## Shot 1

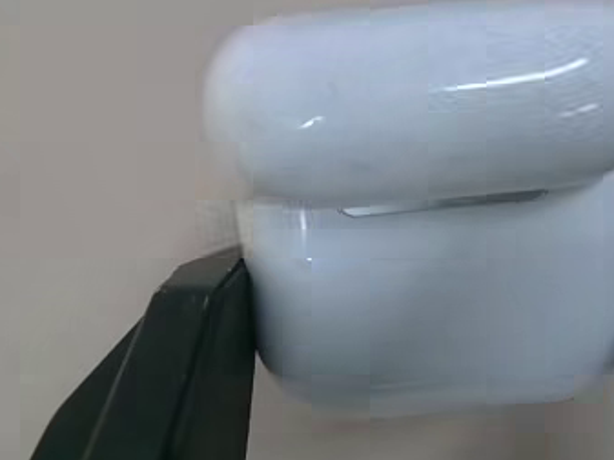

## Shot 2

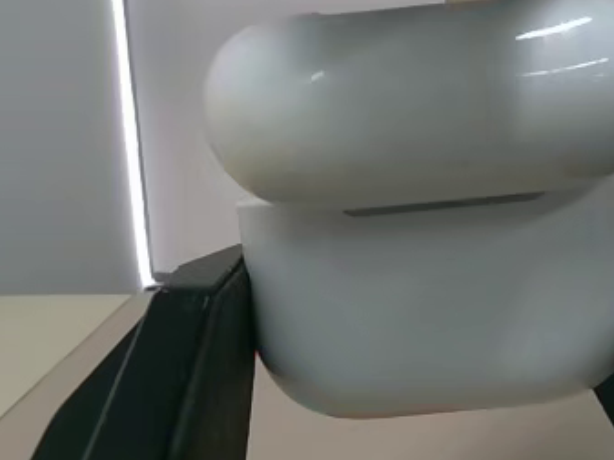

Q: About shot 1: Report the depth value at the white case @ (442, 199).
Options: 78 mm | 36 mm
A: 78 mm
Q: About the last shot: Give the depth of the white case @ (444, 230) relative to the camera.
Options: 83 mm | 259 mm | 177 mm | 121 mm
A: 83 mm
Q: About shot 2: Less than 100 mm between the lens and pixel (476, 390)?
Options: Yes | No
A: Yes
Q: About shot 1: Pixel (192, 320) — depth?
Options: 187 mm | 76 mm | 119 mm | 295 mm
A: 76 mm
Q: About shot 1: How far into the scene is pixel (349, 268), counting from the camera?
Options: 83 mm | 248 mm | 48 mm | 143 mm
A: 83 mm
